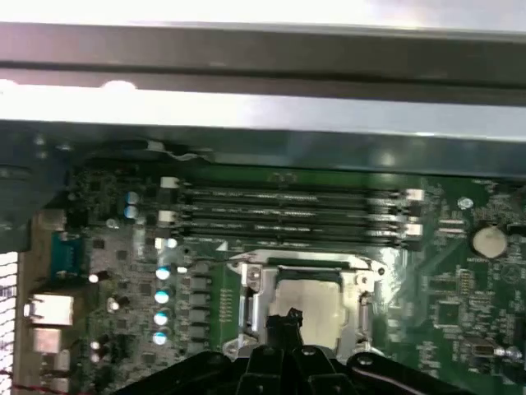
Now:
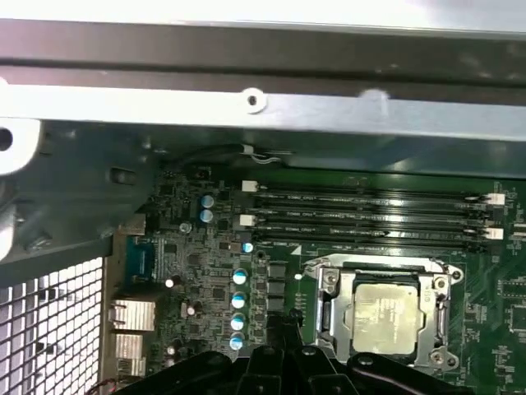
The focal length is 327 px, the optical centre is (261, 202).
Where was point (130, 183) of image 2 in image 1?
[20, 179]
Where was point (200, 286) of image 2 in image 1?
[128, 282]
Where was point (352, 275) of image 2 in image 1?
[276, 271]
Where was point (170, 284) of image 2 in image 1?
[95, 279]
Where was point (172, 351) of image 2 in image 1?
[96, 346]
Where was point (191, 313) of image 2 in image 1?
[116, 308]
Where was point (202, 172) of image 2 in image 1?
[126, 168]
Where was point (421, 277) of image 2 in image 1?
[344, 273]
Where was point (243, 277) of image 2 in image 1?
[167, 272]
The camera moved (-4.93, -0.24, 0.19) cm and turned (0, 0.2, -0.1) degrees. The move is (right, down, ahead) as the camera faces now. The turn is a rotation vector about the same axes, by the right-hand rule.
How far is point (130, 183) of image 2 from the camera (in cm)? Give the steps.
Match in image 1: (20, 179)
Lens distortion: small
Without the rotation = (20, 179) rotated by (0, -0.2, 0.1) degrees = (18, 179)
Shift in x = 18 − 130 = -112 px
Pixels from centre = 18 − 261 = -243 px
Depth = (focal length × move right − pixels from centre × move ahead) / shift = (327 × (-4.93) − (-243) × 0.19) / (-112) = (-1612.11 − (-46.17)) / (-112) = -1565.94 / (-112) = 14.0 cm
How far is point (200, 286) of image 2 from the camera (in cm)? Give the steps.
Match in image 1: (128, 282)
Lens distortion: small
Without the rotation = (128, 282) rotated by (0, -0.2, 0.1) degrees = (127, 282)
Shift in x = 127 − 200 = -73 px
Pixels from centre = 127 − 261 = -134 px
Depth = (focal length × move right − pixels from centre × move ahead) / shift = (327 × (-4.93) − (-134) × 0.19) / (-73) = (-1612.11 − (-25.46)) / (-73) = -1586.65 / (-73) = 21.7 cm
